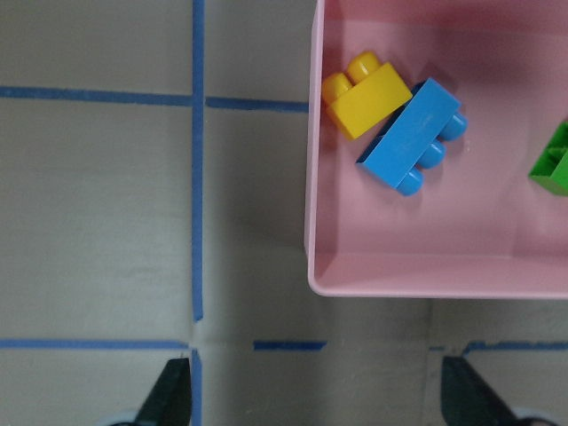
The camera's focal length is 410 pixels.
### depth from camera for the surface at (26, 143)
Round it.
That's 15in.

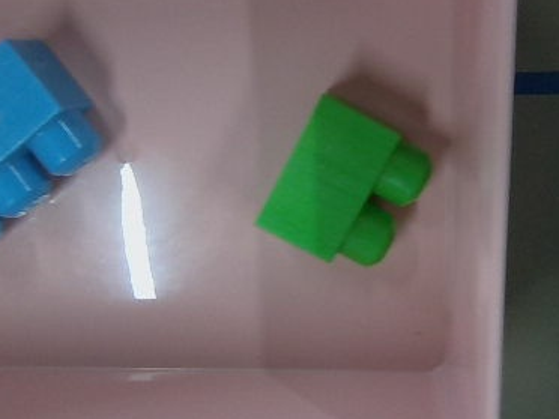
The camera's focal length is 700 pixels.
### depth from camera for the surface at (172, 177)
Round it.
That's 13in.

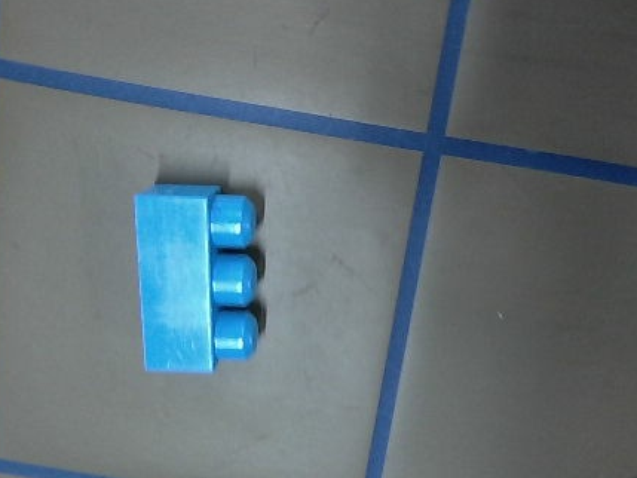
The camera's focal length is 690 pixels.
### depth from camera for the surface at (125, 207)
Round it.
That's 15in.

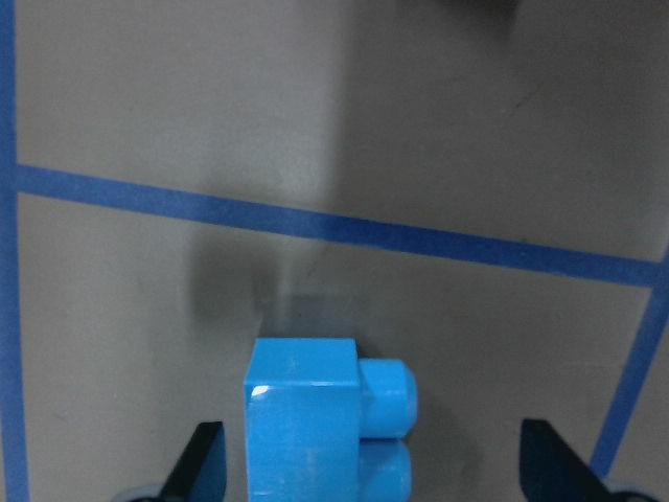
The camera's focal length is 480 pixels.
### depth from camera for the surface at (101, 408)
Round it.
That's 8in.

